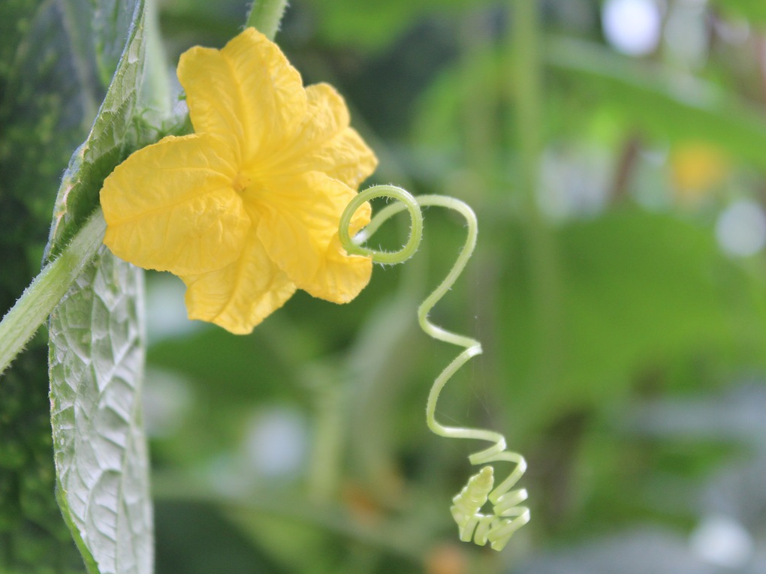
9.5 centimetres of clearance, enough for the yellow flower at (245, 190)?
yes
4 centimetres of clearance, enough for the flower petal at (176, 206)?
yes
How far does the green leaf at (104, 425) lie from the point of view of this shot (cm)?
22.9 centimetres
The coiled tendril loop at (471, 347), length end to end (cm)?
6.0 centimetres
